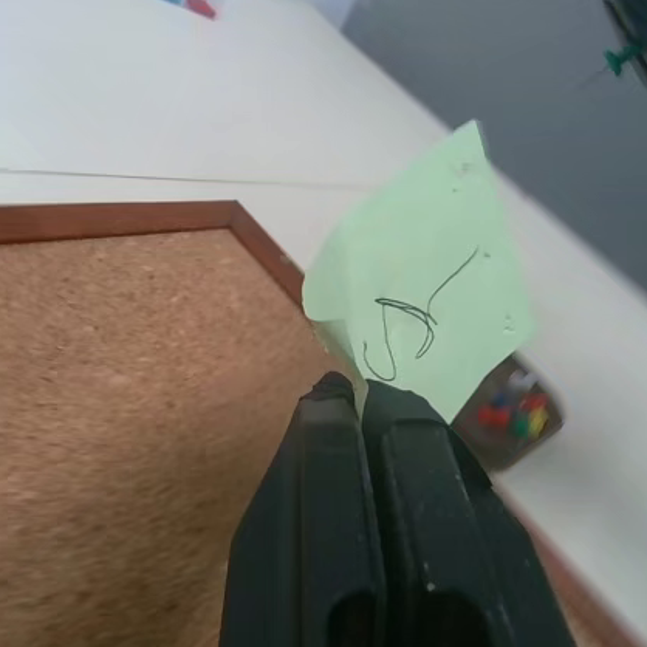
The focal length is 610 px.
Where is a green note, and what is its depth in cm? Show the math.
Position in the image: (414, 293)
Edge pixels: (365, 200), (517, 346)
Apparent size = sqrt((517 - 365)^2 + (346 - 200)^2) = 211 px
True size ≈ 4.5 cm
Depth = focal length * true size / apparent size = 610 * 4.5 / 211 = 13.0 cm
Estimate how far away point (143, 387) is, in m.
0.181
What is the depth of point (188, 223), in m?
0.253
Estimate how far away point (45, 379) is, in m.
0.166
